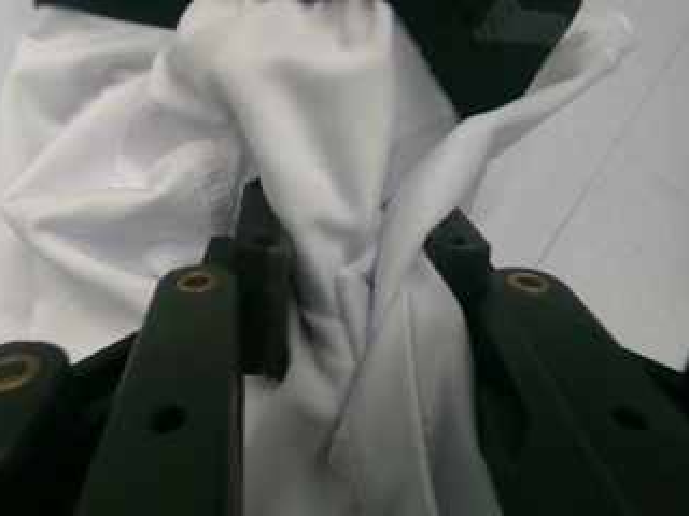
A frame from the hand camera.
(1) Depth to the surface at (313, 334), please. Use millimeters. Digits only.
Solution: 95
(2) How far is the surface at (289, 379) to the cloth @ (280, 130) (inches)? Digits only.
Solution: 1.9
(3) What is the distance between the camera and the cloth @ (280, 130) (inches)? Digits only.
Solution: 3.6
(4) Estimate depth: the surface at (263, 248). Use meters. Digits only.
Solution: 0.085
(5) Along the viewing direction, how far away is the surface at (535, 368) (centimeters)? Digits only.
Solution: 6.5
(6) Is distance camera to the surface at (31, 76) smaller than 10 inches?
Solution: yep
